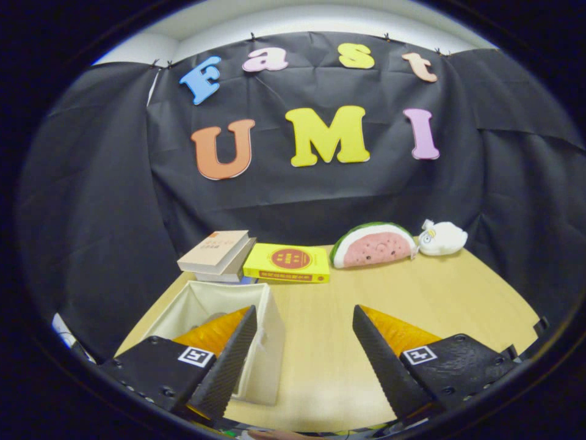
Which has the lower depth value, the small white plush at (x=442, y=237) or the spot at pixel (x=373, y=197)? Return JSON.

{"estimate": "small white plush at (x=442, y=237)"}

Find the distance between the yellow book at (x=288, y=263) and the camera. Answer in cm. Roughly is fine. Return JSON.

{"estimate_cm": 60}

Please compute the straight-line distance between the yellow book at (x=288, y=263) and the watermelon-slice plush at (x=373, y=245). Answer in cm. Roughly is fine. Return JSON.

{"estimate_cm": 28}

Estimate the camera's range to the watermelon-slice plush at (x=373, y=245). Answer in cm. Roughly is fine. Return JSON.

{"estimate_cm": 58}

distance from camera to the spot at pixel (x=342, y=255), in cm? Roughly is fine. Return JSON.

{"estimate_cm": 61}

How far off is the spot at pixel (x=332, y=306) from whoever took this picture, in cm? Roughly is fine. Return JSON.

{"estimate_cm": 45}

Give me the range from the camera to the spot at pixel (x=281, y=290). Answer in cm. Roughly is fine. Return JSON.

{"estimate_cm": 55}

What's the distance from my viewpoint to the spot at pixel (x=285, y=216), in cm? Roughly is fine. Return JSON.

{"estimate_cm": 92}

